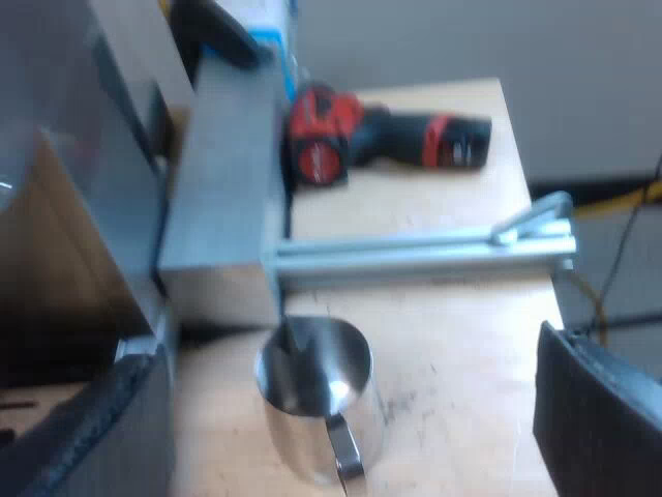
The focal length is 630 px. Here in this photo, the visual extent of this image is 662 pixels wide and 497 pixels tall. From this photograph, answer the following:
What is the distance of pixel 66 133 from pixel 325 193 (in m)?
0.278

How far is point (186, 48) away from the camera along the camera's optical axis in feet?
2.144

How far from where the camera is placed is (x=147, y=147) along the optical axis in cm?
51.6

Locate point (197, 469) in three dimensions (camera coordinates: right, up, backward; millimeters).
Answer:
(-99, -146, -442)

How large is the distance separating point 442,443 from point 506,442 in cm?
4.3

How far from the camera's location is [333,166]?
59.7 centimetres

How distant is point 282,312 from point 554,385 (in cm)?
43.2

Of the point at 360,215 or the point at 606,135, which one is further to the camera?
the point at 606,135

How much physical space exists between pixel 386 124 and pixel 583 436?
54.0 centimetres

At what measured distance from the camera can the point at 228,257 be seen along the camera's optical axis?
0.462 meters

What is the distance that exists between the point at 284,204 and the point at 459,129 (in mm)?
176

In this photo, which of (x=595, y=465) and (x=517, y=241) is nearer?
(x=595, y=465)

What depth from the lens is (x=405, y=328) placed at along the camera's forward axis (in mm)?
500

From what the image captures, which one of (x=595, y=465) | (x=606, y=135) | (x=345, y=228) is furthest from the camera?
(x=606, y=135)

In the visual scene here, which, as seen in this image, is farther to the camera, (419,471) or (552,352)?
(419,471)

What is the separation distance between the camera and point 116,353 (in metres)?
0.445

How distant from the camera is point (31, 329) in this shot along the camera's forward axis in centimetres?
45.9

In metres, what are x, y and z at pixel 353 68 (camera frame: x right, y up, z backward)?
(0.023, 0.345, -1.144)

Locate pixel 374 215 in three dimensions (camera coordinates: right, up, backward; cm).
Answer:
(3.2, 4.1, -58.1)

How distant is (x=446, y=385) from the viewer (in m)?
0.464

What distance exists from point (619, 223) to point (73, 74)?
1420mm

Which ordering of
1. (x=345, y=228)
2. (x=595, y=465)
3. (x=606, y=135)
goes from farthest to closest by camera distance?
1. (x=606, y=135)
2. (x=345, y=228)
3. (x=595, y=465)

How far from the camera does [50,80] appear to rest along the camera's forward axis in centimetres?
35.6
